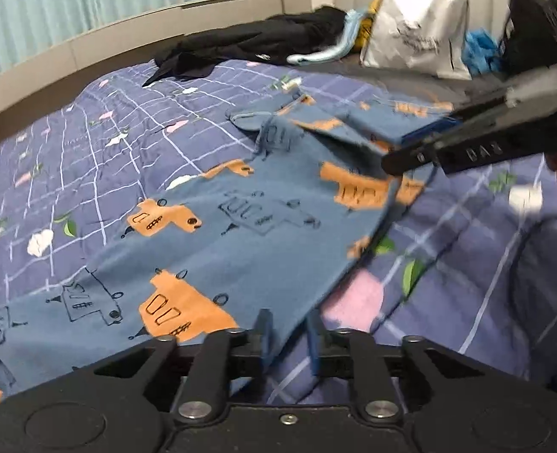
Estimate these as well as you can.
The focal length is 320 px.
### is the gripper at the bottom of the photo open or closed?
it looks slightly open

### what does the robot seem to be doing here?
it seems to be handling or folding a piece of patterned fabric.

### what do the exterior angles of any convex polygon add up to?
taking one at each corner, they always add up to 360 degrees.

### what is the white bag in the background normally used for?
holding or carrying things

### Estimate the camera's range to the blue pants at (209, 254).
about 22.3 cm

